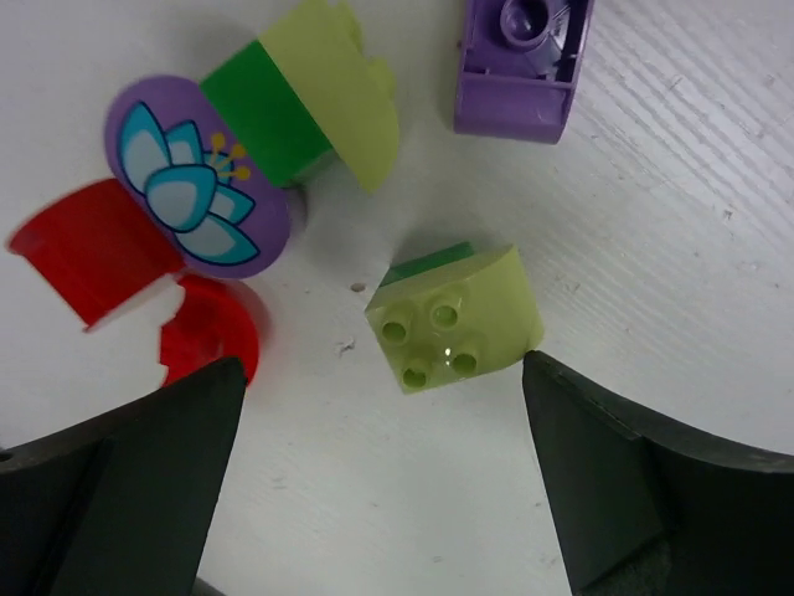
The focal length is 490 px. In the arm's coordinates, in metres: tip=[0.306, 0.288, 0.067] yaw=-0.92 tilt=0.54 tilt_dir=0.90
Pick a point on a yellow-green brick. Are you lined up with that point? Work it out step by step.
Yellow-green brick: at (453, 317)
Spot straight below the gripper: (382, 362)
Offset right in the picture ≈ 0.021 m
Offset up in the picture ≈ 0.016 m
Picture right, in the arm's axes = (cos(yaw), sin(yaw)) = (cos(-0.92), sin(-0.92)) = (0.606, -0.796)
Picture up, in the arm's axes = (-sin(yaw), cos(yaw)) = (0.796, 0.606)
Move = offset right × picture right + offset up × picture up = 0.021 × (0.606, -0.796) + 0.016 × (0.796, 0.606) = (0.025, -0.007) m
New position = tip + move = (0.306, 0.288) + (0.025, -0.007) = (0.331, 0.281) m
Length of the move = √(0.025² + (-0.007)²) = 0.026 m
Lined up (within 0.02 m)? 0.026 ≥ 0.02, so no
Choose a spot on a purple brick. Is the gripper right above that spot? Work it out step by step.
Purple brick: at (521, 62)
Spot straight below the gripper: (382, 362)
Offset right in the picture ≈ 0.036 m
Offset up in the picture ≈ 0.083 m
Picture right, in the arm's axes = (cos(yaw), sin(yaw)) = (cos(-0.92), sin(-0.92)) = (0.606, -0.796)
Picture up, in the arm's axes = (-sin(yaw), cos(yaw)) = (0.796, 0.606)
Move = offset right × picture right + offset up × picture up = 0.036 × (0.606, -0.796) + 0.083 × (0.796, 0.606) = (0.088, 0.022) m
New position = tip + move = (0.306, 0.288) + (0.088, 0.022) = (0.394, 0.310) m
Length of the move = √(0.088² + 0.022²) = 0.091 m
Lined up (within 0.02 m)? 0.091 ≥ 0.02, so no
